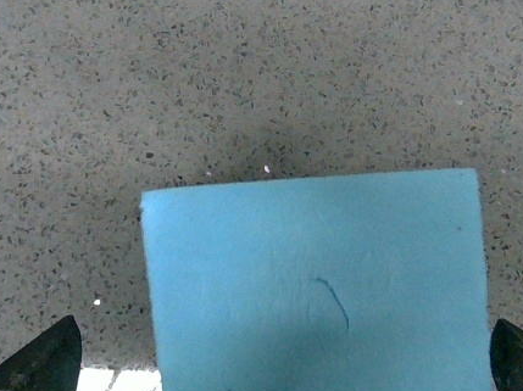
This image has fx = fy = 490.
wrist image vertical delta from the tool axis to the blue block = Up by 2 centimeters
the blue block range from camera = 8 centimeters
